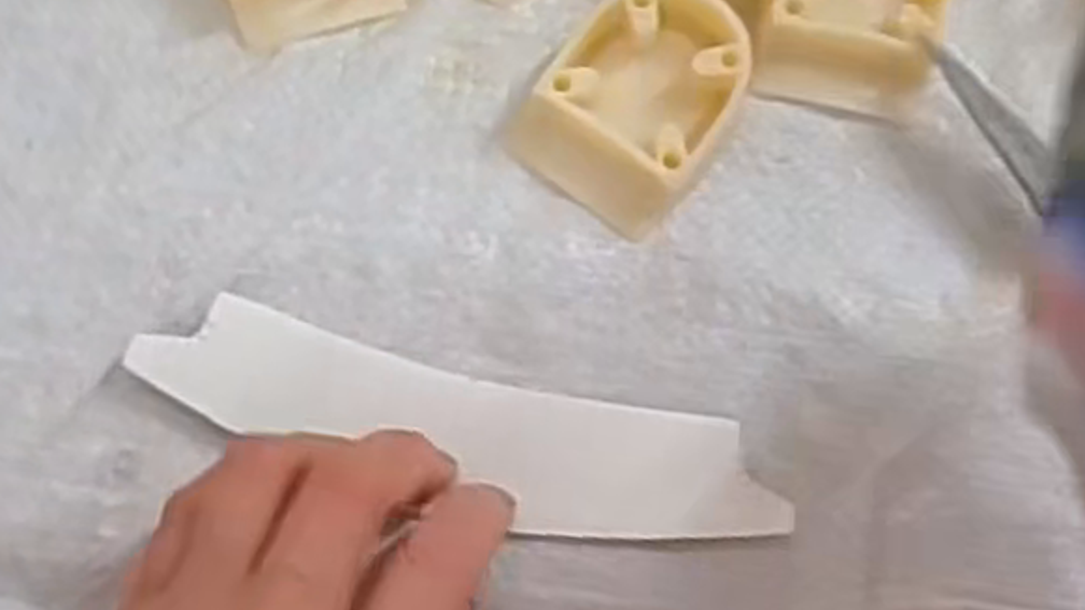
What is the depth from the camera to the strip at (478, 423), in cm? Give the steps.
Edge pixels: (124, 350), (794, 518)
Real size across the view ~ 16.6 cm
Size in pixels = sqrt((794 - 124)**2 + (518 - 350)**2) = 691 px
Focal length ~ 1350 px
Depth = focal length * real size / size in pixels = 1350 * 16.6 / 691 = 32.4 cm
